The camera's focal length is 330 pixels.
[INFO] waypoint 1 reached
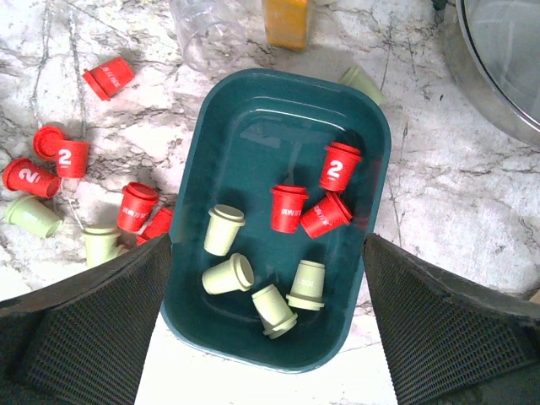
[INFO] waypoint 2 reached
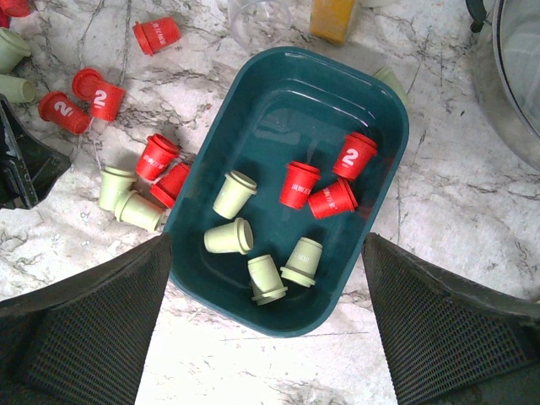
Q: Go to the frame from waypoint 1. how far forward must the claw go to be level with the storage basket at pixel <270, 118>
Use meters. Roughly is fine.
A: roughly 0.20 meters
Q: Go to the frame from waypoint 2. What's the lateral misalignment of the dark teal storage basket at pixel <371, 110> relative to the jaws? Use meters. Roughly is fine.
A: right 0.10 meters
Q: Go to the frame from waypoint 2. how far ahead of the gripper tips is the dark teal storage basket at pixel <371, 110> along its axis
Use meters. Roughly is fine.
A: roughly 0.20 meters
